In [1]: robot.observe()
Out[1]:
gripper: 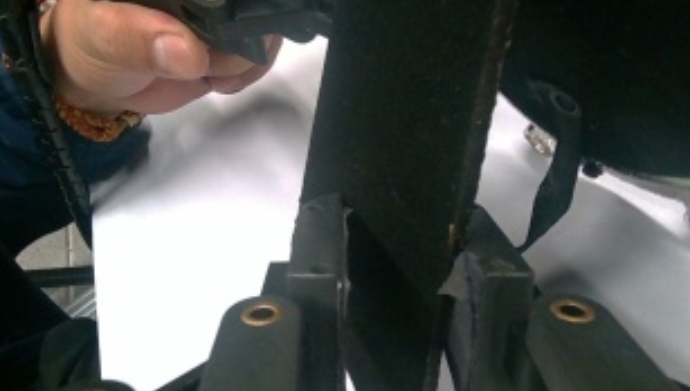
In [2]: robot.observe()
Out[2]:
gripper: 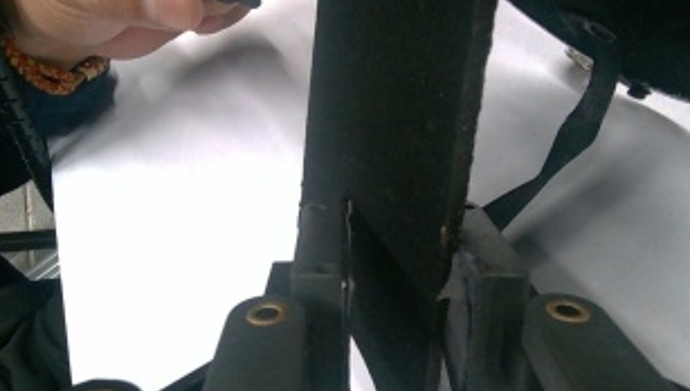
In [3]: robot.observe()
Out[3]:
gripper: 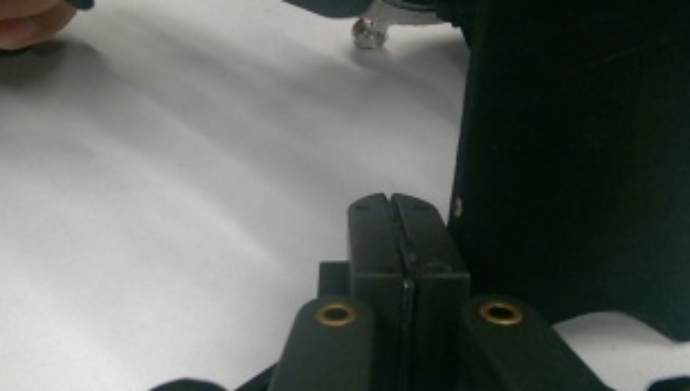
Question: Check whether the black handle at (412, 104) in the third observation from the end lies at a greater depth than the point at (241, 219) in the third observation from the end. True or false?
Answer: false

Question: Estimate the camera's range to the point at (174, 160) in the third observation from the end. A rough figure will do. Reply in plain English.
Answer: The camera depth at the point at (174, 160) in the third observation from the end is 272 millimeters.

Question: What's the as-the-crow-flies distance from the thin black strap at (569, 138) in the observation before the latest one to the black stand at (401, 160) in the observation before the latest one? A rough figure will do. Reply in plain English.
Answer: distance from the thin black strap at (569, 138) in the observation before the latest one to the black stand at (401, 160) in the observation before the latest one is roughly 77 millimeters

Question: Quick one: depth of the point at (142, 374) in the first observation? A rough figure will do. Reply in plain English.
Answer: The camera sees the point at (142, 374) in the first observation at a depth of 189 millimeters.

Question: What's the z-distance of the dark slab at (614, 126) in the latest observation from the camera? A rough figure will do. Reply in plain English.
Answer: The distance from the camera to the dark slab at (614, 126) in the latest observation comes out to 83 millimeters.

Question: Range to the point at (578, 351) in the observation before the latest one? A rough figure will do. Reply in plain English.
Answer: The point at (578, 351) in the observation before the latest one has a depth from the camera of 56 millimeters.

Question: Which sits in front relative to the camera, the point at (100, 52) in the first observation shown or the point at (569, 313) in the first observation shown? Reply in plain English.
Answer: Checking the point at (100, 52) in the first observation shown against the point at (569, 313) in the first observation shown, the one with less depth is the point at (569, 313) in the first observation shown.

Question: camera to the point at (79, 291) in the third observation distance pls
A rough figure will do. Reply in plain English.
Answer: The camera sees the point at (79, 291) in the third observation at a depth of 126 millimeters.

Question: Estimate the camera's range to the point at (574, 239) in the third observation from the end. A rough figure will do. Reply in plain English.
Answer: From the lens, the point at (574, 239) in the third observation from the end is about 146 millimeters away.

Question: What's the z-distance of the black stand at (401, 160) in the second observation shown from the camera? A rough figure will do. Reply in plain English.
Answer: The distance between the lens and the black stand at (401, 160) in the second observation shown is 82 millimeters.

